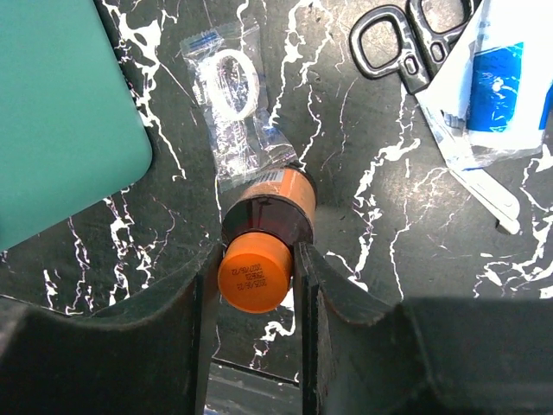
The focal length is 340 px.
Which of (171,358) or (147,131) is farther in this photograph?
(147,131)

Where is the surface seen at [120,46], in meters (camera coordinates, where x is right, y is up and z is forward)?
(-0.097, 0.102, 0.208)

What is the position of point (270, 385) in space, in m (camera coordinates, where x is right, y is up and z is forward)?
(-0.006, -0.150, 0.290)

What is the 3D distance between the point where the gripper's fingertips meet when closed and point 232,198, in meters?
0.088

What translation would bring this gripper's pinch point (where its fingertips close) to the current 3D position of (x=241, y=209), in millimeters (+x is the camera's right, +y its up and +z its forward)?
(-8, 17, 8)

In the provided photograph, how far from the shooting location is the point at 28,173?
0.451 ft

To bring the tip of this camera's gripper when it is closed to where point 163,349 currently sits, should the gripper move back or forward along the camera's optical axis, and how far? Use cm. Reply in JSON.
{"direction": "back", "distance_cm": 8.3}

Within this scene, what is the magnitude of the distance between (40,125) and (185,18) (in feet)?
0.332

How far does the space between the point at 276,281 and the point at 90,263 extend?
219mm

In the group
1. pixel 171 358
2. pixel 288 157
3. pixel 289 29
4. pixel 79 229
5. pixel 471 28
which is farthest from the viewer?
pixel 79 229

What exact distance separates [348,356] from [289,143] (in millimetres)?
169

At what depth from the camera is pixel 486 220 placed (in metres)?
0.199

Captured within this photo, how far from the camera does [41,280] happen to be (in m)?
0.302

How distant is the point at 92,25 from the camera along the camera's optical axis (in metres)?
0.192

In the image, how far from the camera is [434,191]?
7.86 inches

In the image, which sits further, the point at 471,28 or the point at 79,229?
the point at 79,229

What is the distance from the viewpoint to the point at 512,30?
0.449 ft

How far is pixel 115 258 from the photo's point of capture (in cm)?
27.3

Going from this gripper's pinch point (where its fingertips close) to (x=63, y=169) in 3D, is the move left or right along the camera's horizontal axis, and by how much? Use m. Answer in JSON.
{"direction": "left", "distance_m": 0.090}

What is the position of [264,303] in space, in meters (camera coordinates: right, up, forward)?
(-0.005, -0.036, 0.133)

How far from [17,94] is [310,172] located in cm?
15.0

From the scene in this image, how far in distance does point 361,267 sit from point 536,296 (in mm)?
107

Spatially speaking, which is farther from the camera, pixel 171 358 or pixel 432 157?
pixel 432 157

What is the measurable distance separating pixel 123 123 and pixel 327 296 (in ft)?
0.573

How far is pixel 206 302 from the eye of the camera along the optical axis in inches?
4.28

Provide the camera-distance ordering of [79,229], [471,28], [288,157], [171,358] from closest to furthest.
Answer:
[171,358]
[471,28]
[288,157]
[79,229]

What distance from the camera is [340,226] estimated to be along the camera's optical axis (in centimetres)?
22.1
